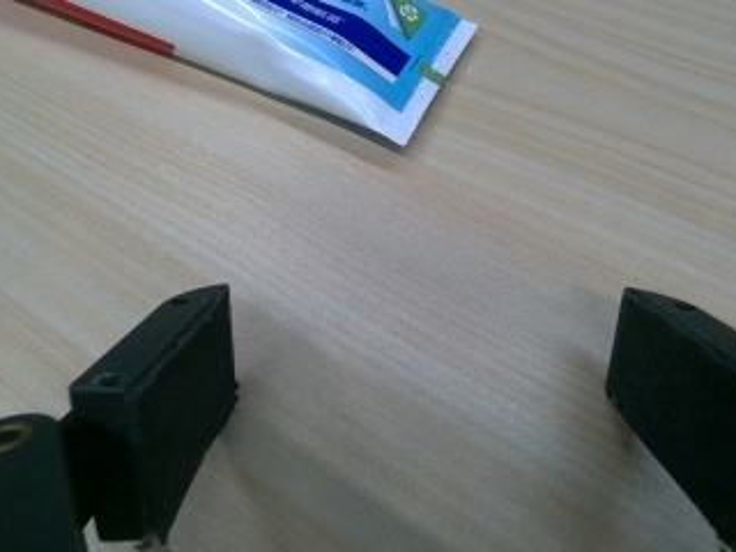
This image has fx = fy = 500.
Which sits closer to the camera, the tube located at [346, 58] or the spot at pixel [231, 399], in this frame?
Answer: spot at pixel [231, 399]
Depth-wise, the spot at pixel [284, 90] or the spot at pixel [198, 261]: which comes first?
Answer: spot at pixel [198, 261]
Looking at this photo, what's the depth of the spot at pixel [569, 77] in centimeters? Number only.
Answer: 15.1
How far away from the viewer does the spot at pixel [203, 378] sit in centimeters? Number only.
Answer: 7.5
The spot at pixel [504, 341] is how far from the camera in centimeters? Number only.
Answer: 11.0
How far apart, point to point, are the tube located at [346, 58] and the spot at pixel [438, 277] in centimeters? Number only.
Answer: 6.7
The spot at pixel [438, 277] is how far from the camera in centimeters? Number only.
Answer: 11.8
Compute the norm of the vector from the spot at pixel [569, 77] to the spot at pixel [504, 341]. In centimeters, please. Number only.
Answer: 9.1
